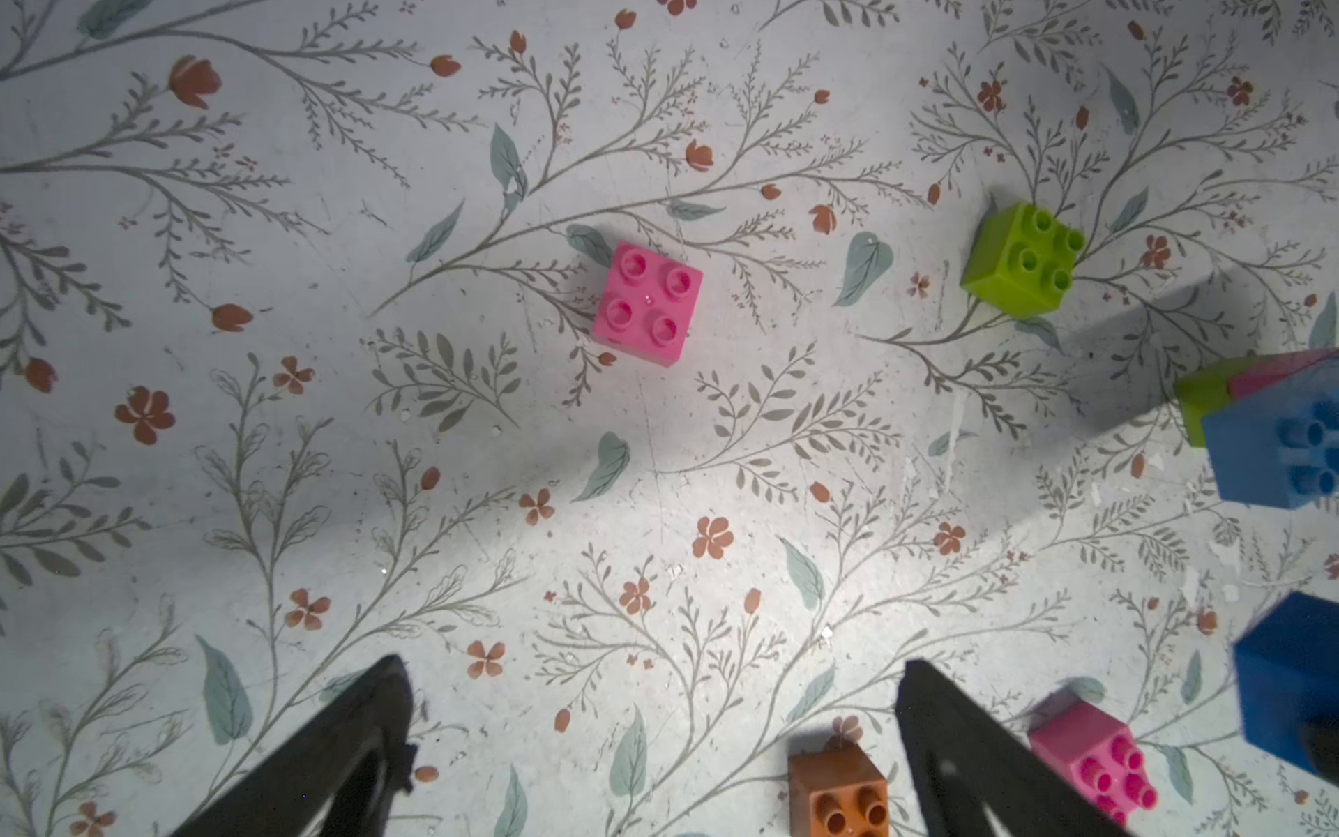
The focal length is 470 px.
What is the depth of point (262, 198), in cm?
16.1
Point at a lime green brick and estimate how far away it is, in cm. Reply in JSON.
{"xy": [1025, 251], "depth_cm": 18.3}
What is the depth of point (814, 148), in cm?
19.3
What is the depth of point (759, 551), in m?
0.19
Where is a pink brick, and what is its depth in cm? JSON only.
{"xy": [648, 303], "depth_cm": 16.2}
